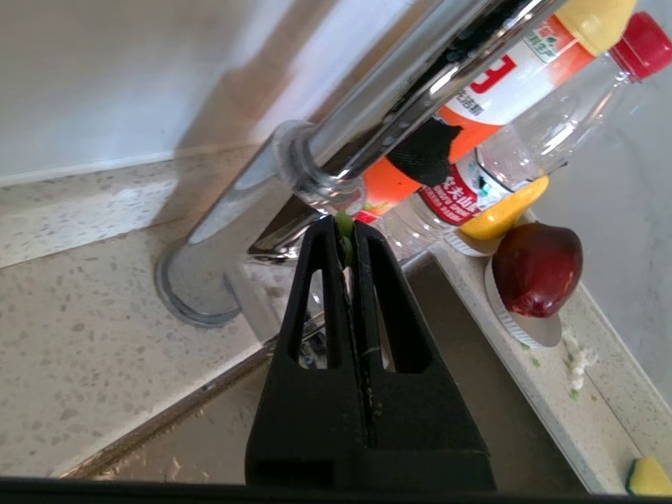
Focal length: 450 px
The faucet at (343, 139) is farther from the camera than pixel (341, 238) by 4 cm.
